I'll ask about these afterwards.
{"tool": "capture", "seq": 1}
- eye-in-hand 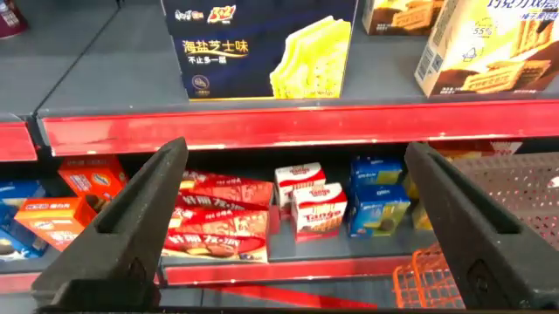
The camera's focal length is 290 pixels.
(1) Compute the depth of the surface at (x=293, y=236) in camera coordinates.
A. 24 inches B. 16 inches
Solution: A. 24 inches
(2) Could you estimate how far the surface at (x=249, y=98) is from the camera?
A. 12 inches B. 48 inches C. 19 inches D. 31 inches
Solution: A. 12 inches
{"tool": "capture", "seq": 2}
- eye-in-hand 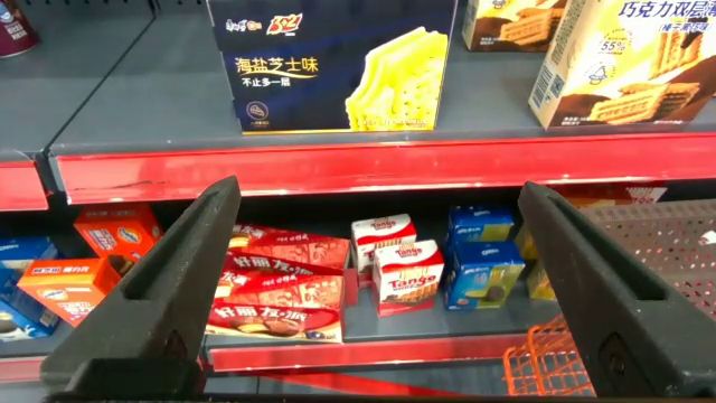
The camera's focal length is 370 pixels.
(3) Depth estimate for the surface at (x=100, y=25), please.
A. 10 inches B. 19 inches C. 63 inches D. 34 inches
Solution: B. 19 inches
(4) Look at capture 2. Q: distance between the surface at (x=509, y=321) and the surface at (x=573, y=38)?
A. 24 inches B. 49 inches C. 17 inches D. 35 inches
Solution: C. 17 inches
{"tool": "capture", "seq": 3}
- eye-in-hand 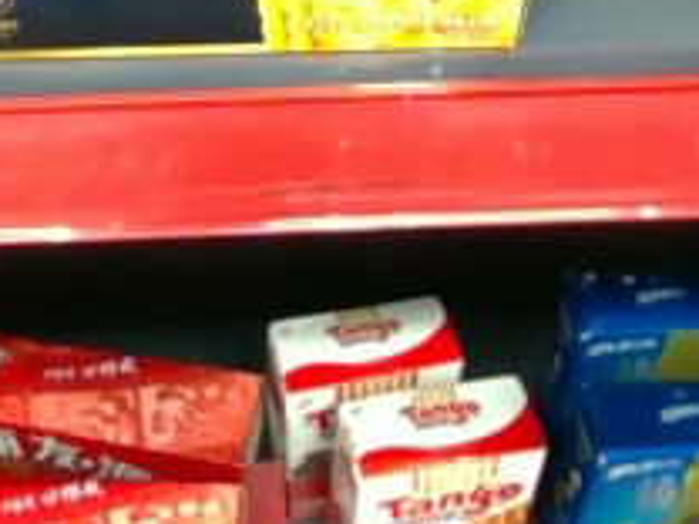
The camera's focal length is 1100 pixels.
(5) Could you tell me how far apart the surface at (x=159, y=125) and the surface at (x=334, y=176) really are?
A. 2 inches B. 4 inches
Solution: A. 2 inches
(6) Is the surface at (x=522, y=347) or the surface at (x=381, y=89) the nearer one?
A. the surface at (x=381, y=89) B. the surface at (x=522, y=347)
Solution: A. the surface at (x=381, y=89)
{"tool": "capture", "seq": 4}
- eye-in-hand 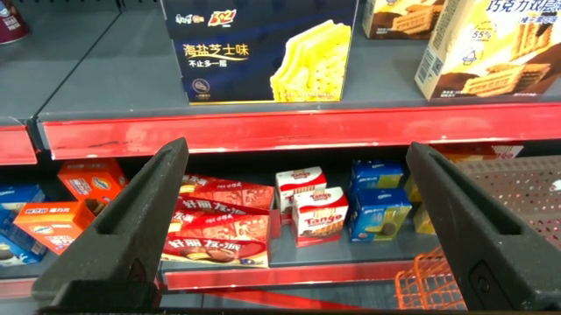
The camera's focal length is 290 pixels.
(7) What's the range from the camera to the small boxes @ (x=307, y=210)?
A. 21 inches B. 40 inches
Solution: A. 21 inches
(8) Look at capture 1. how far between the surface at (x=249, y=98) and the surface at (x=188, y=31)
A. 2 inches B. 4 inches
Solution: B. 4 inches
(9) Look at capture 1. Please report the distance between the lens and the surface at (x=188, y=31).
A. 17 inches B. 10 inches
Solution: B. 10 inches
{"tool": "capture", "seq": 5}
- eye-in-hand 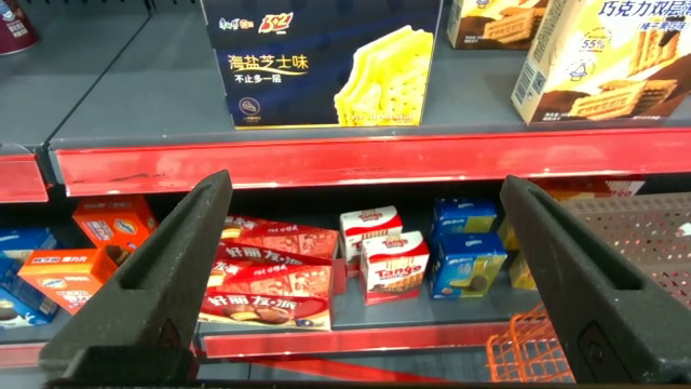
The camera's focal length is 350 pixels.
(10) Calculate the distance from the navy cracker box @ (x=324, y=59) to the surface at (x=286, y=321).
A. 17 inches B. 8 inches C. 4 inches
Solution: A. 17 inches
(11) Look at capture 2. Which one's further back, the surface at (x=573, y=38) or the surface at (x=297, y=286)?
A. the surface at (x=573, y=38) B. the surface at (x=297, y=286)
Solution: B. the surface at (x=297, y=286)
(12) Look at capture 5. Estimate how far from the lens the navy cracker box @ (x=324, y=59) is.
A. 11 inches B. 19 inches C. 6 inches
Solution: A. 11 inches
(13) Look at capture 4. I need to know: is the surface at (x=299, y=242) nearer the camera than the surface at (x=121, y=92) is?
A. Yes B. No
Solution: B. No
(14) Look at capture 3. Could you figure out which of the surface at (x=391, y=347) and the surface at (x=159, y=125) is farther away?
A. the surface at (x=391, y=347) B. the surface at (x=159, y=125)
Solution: A. the surface at (x=391, y=347)
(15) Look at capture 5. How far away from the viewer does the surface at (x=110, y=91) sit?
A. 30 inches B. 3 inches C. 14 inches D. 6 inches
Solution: C. 14 inches
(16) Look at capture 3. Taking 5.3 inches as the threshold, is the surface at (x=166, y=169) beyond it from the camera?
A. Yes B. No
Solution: A. Yes
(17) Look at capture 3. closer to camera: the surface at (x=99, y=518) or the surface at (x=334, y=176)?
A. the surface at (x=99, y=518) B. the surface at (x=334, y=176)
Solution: B. the surface at (x=334, y=176)
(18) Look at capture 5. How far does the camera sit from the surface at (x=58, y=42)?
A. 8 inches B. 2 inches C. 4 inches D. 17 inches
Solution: D. 17 inches
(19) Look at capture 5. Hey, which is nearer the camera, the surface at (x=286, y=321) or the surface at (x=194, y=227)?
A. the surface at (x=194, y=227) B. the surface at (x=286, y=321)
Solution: A. the surface at (x=194, y=227)
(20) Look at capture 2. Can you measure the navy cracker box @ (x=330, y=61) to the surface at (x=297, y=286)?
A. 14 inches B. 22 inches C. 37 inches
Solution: A. 14 inches
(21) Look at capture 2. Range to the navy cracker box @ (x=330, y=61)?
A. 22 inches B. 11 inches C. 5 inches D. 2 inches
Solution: B. 11 inches
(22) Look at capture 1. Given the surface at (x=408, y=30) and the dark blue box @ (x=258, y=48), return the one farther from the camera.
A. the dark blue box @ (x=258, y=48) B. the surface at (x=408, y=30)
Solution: B. the surface at (x=408, y=30)
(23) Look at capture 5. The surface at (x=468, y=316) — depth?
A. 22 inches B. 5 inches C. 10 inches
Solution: A. 22 inches
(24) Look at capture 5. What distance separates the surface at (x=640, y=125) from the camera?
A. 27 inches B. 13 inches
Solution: B. 13 inches
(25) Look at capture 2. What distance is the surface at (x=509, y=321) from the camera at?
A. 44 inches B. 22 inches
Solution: B. 22 inches
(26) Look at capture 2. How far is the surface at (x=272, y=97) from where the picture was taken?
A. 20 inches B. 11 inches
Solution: B. 11 inches
